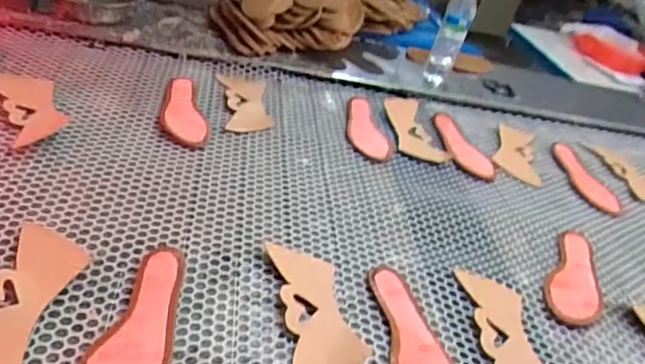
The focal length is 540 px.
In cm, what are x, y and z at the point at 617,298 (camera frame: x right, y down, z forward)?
(41.8, 16.4, 76.1)

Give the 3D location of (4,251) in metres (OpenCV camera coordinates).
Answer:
(-0.352, 0.076, 0.594)

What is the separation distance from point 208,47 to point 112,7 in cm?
20.2

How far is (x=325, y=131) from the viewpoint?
97.1 cm

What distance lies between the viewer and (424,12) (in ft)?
5.10

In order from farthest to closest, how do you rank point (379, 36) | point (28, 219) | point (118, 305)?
1. point (379, 36)
2. point (28, 219)
3. point (118, 305)

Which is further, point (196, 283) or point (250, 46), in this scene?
point (250, 46)

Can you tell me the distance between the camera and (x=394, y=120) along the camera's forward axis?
1053 millimetres

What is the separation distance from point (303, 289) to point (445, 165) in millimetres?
437

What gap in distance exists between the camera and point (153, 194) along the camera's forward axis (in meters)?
0.73

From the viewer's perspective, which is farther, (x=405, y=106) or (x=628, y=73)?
(x=628, y=73)

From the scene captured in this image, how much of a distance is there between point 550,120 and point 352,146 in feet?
1.72

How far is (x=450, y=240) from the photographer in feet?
2.61

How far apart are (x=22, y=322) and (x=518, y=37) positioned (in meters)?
1.66

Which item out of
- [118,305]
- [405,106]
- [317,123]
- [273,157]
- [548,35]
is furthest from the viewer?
[548,35]

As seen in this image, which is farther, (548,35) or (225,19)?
(548,35)

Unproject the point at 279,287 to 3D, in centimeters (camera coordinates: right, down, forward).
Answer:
(-5.2, 12.6, 64.1)

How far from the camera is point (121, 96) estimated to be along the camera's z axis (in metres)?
0.90

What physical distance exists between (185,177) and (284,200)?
145mm

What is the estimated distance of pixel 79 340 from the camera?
21.06 inches

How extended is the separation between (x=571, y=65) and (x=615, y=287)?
95.5 centimetres

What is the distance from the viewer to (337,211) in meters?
0.79

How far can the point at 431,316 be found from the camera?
66.6 centimetres
